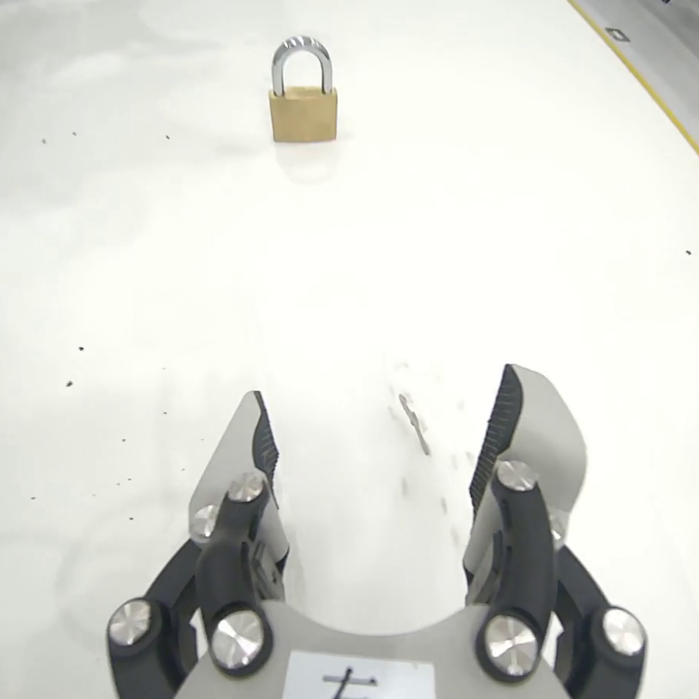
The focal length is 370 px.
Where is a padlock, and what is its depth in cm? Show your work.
Position in the image: (303, 107)
Edge pixels: (271, 89), (335, 89)
Apparent size = 335 - 271 = 64 px
Actual size ≈ 4.3 cm
Distance from the camera = focal length * actual size / apparent size = 370 * 4.3 / 64 = 24.9 cm
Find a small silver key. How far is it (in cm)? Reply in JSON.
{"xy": [414, 421], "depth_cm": 20.0}
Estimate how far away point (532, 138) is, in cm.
28.7
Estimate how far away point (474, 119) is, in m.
0.289
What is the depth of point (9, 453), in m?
0.180
